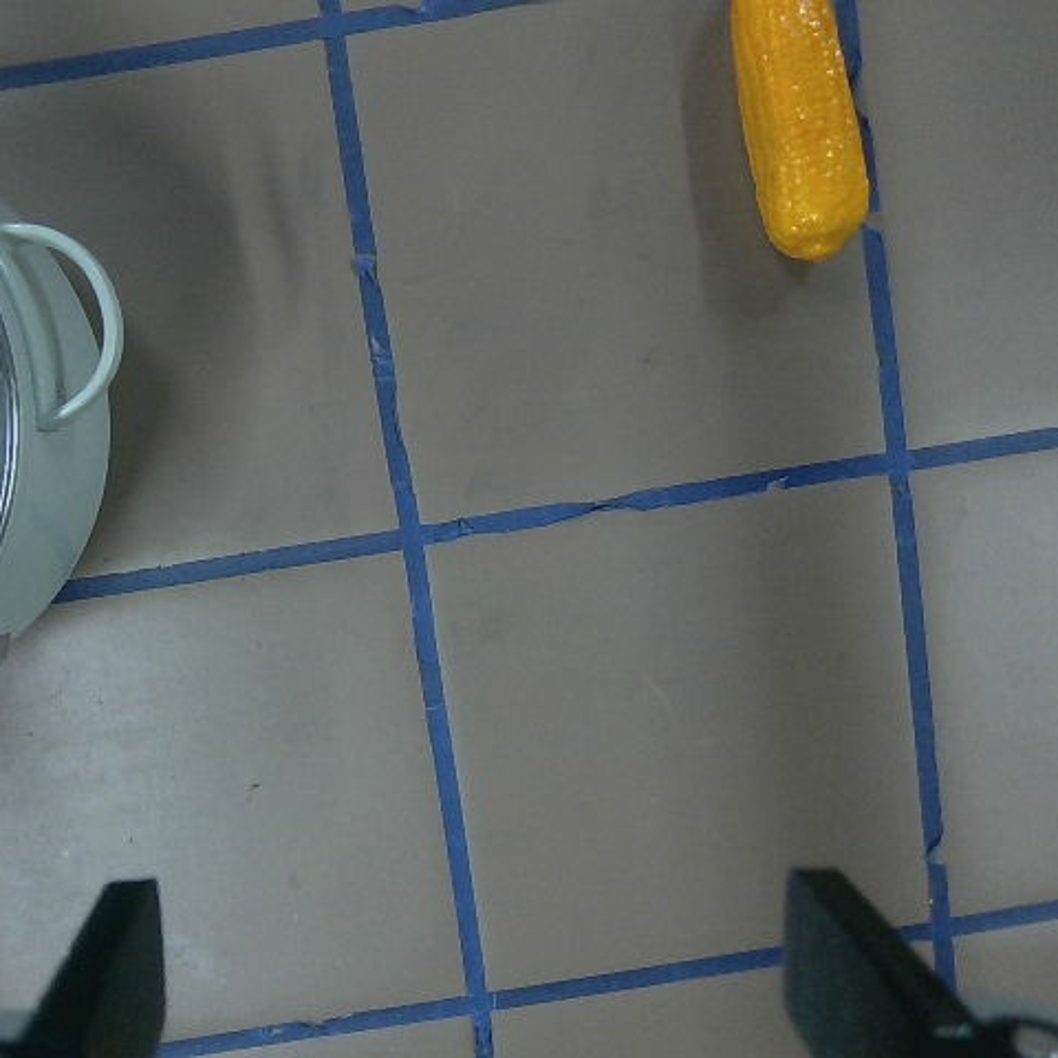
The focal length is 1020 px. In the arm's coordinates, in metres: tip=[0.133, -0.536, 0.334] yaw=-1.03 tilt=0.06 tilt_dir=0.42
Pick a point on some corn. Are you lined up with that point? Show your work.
Corn: pixel (794, 93)
Where the gripper would land: (414, 625)
Offset right in the image ≈ 0.165 m
Offset up in the image ≈ 0.232 m
Image right, in the arm's axes = (cos(yaw), sin(yaw)) = (cos(-1.03), sin(-1.03)) = (0.515, -0.857)
Image up, in the arm's axes = (-sin(yaw), cos(yaw)) = (0.857, 0.515)
Move = offset right × image right + offset up × image up = 0.165 × (0.515, -0.857) + 0.232 × (0.857, 0.515) = (0.284, -0.022) m
Goal = tip + move = (0.133, -0.536) + (0.284, -0.022) = (0.417, -0.558) m
Distance to move = √(0.284² + (-0.022)²) = 0.285 m
Lined up (within 0.02 m)? 0.285 ≥ 0.02, so no
